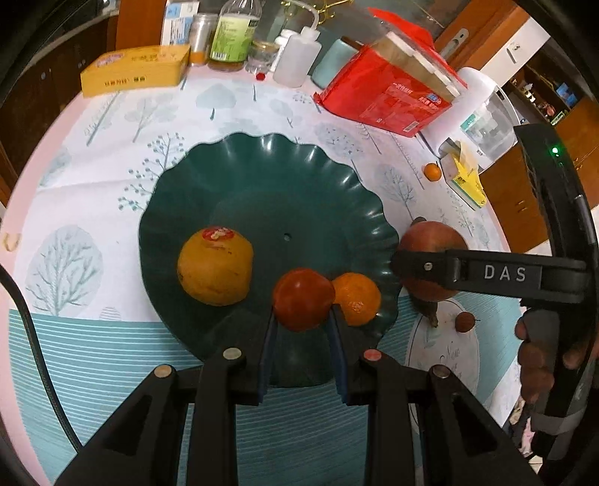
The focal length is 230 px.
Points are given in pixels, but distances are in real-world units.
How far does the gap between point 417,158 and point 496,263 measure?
0.45 metres

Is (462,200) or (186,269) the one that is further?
(462,200)

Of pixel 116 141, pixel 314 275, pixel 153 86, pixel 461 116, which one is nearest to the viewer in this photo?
pixel 314 275

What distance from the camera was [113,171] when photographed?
0.552 feet

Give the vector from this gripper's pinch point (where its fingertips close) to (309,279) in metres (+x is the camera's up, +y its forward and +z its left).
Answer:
(0.022, -0.018, -0.006)

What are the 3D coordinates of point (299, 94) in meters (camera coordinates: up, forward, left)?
(0.295, 0.353, -0.003)

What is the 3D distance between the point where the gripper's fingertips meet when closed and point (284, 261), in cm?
7.2

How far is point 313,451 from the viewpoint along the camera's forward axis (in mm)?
140

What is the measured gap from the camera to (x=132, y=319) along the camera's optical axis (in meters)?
0.13

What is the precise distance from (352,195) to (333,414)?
22.6 centimetres

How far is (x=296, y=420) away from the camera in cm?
14.9

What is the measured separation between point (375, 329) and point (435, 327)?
12.1 cm

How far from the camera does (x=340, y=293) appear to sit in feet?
0.56

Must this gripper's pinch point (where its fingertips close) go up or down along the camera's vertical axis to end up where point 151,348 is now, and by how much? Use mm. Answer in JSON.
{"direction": "down", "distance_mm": 34}

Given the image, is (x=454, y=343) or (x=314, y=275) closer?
(x=314, y=275)

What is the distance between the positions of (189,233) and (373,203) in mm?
194

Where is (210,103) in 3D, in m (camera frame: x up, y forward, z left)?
(0.212, 0.258, 0.124)

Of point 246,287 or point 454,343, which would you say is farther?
point 454,343

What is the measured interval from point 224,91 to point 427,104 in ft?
1.27

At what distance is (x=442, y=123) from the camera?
431mm

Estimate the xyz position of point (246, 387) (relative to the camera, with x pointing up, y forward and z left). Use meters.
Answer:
(-0.042, 0.063, 0.016)

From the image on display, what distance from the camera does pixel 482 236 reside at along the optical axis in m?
0.43

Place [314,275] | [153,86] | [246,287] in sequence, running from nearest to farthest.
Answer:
[314,275] → [246,287] → [153,86]

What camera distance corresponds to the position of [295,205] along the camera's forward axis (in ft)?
0.74

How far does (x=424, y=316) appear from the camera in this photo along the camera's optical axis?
246mm

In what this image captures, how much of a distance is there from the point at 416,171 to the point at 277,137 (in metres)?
0.31

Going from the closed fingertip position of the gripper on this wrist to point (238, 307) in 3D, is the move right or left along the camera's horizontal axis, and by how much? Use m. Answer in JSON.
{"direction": "left", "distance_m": 0.044}
